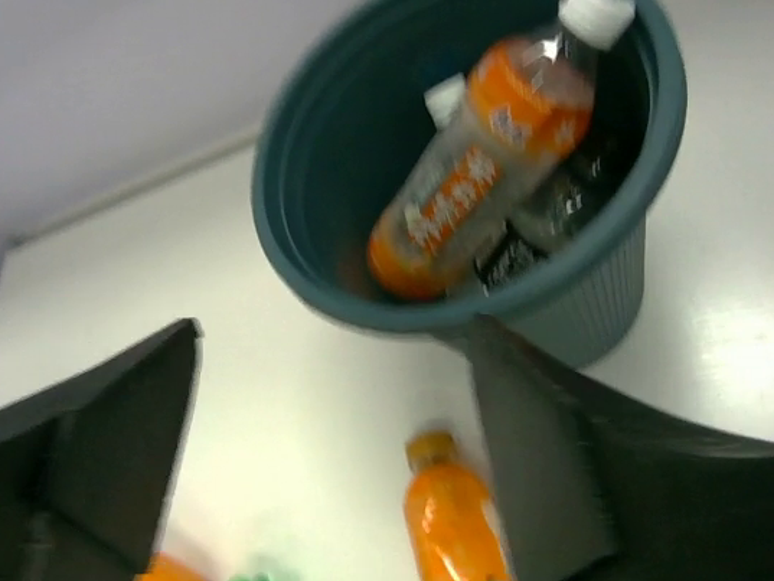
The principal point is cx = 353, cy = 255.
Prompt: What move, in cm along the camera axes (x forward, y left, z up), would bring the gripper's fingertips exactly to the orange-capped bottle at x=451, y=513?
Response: (24.2, -7.3, -15.9)

